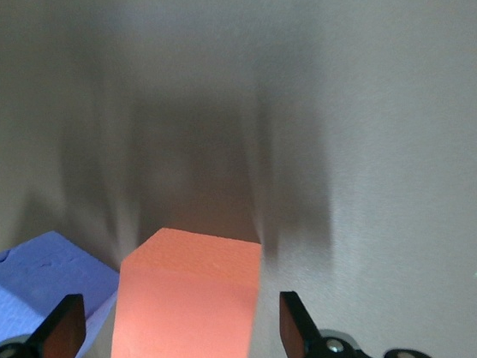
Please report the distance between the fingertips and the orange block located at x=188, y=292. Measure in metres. roughly 0.033 m
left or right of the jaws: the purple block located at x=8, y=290 My answer: left.
